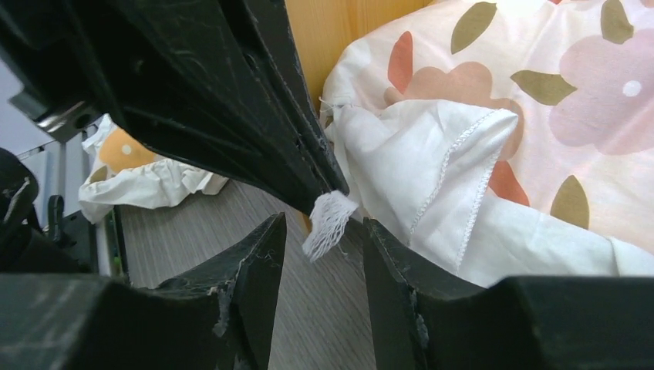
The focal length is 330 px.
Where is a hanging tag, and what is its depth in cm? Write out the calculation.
Location: (327, 224)
Endpoints: (309, 218), (342, 235)
Apparent span = sqrt((342 - 309)**2 + (235 - 218)**2) = 37 px
True span ~ 1.3 cm
Depth = focal length * true span / apparent span = 330 * 1.3 / 37 = 11.6 cm
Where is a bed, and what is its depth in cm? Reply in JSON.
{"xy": [339, 30], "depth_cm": 21.6}
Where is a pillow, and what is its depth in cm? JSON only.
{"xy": [146, 173], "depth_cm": 32.8}
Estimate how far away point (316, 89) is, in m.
0.22
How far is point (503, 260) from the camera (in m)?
0.14
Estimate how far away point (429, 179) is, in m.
0.12
